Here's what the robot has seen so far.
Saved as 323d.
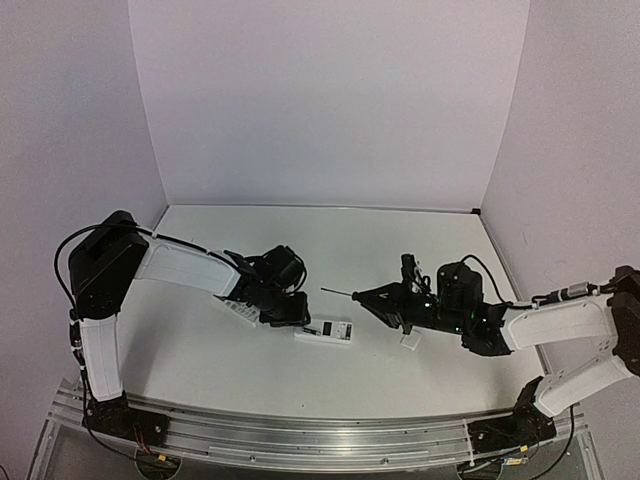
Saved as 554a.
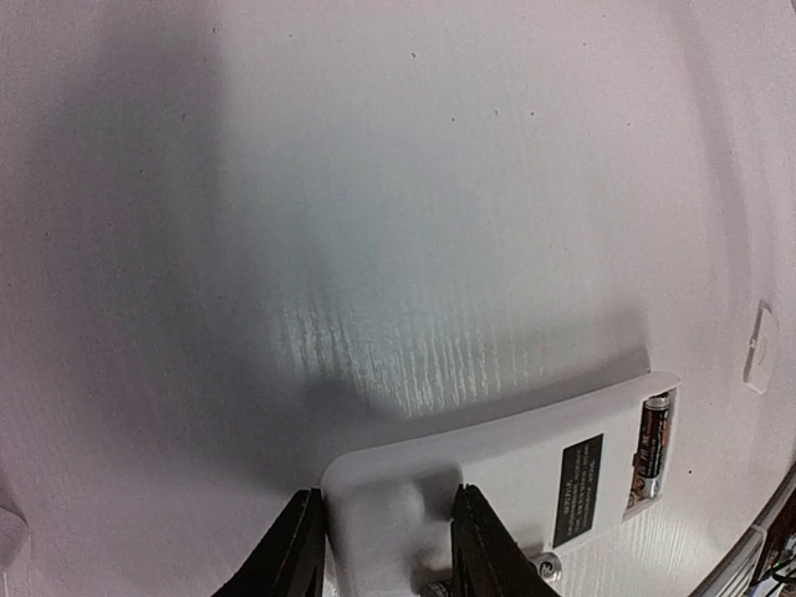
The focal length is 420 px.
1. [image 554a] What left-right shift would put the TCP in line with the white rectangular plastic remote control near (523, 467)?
3.6 cm to the right
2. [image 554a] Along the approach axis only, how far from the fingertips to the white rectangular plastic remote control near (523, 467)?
1.0 cm
